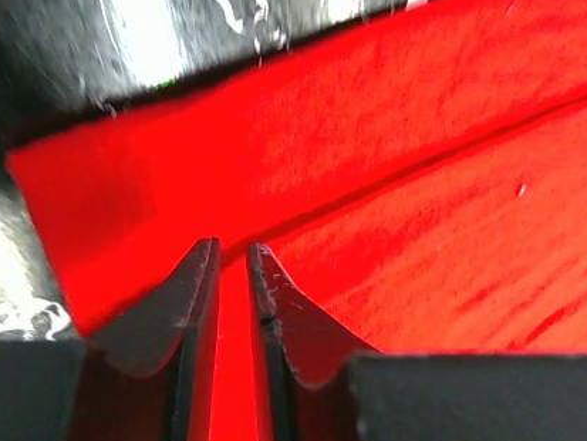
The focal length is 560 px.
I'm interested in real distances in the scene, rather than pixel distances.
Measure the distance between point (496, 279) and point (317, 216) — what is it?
12.9 centimetres

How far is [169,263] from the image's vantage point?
18.2cm

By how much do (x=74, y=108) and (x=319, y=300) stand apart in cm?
12.5

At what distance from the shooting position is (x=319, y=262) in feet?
0.716

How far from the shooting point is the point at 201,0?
5.89 inches

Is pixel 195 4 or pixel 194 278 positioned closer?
pixel 194 278

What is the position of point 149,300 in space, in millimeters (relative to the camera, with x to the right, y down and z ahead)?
(-26, 14, 98)

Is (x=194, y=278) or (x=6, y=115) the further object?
(x=6, y=115)

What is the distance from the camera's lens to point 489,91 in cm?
22.5

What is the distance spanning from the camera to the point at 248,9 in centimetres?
15.8

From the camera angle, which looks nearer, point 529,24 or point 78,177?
point 78,177

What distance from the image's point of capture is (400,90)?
0.657ft

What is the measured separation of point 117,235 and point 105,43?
2.29 inches

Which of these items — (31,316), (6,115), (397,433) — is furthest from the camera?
(31,316)

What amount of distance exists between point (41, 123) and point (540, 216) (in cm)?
23.9

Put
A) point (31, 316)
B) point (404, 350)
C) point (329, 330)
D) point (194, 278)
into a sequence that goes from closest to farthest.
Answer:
point (329, 330)
point (194, 278)
point (31, 316)
point (404, 350)

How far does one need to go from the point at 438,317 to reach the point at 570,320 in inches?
4.76

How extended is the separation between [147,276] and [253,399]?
3.31 inches

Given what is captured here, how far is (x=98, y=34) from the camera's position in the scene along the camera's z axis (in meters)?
0.139

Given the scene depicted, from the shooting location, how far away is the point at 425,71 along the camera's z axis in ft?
0.665

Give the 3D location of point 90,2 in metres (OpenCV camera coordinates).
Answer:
(-0.052, -0.056, 0.135)

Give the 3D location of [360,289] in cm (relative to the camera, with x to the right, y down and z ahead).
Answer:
(2.8, 2.9, 24.0)

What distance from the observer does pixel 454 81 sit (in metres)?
0.212
